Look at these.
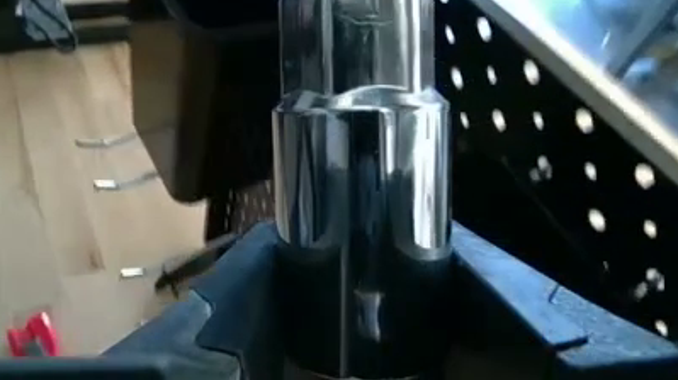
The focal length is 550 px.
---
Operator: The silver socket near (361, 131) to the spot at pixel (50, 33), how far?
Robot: 29.2 inches
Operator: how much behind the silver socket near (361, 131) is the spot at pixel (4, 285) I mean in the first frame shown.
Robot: 16.7 inches
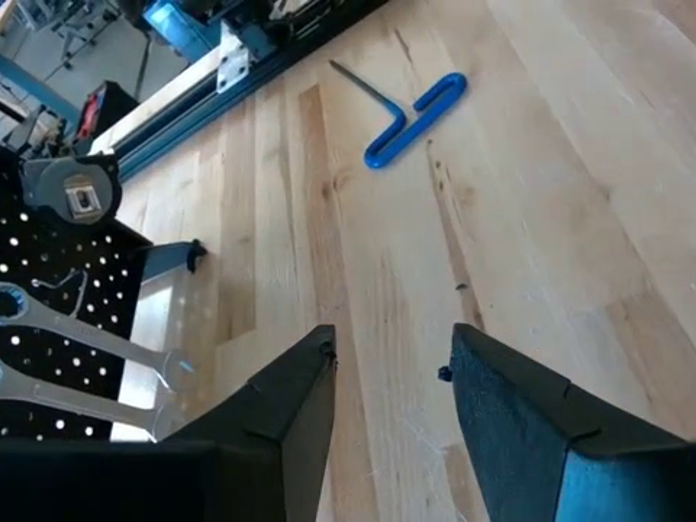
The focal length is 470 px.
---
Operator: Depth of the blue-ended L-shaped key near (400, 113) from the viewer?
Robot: 15.9 inches
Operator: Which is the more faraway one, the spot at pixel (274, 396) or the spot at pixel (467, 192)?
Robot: the spot at pixel (467, 192)
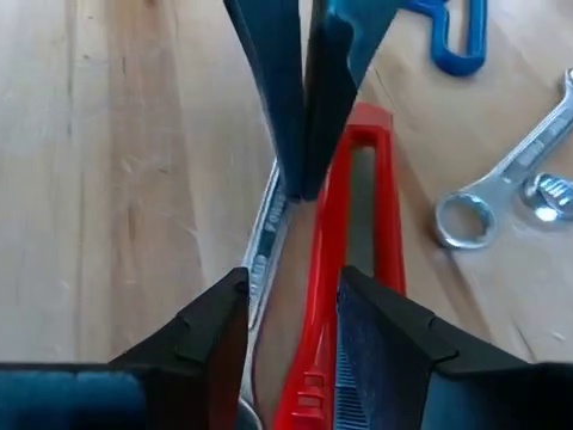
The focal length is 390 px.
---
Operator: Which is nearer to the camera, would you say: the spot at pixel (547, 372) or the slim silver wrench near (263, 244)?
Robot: the spot at pixel (547, 372)
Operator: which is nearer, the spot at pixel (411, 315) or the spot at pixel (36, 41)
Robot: the spot at pixel (411, 315)
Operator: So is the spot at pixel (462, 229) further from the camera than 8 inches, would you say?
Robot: no
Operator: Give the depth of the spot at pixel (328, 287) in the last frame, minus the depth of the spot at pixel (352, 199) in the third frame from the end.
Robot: 1.3 inches
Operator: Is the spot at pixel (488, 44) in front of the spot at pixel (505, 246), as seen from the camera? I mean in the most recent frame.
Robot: no
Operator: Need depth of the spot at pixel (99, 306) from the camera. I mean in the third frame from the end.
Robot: 20.4 inches
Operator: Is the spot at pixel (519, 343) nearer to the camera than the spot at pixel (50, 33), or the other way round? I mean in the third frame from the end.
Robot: the spot at pixel (519, 343)
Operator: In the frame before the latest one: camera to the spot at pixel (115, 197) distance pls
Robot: 15.1 inches
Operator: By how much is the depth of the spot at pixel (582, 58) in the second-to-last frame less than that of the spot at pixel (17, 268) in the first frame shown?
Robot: 7.3 inches
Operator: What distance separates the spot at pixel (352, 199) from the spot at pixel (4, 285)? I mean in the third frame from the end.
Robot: 21.0 inches
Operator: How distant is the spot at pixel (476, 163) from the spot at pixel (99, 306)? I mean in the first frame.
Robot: 16.7 inches
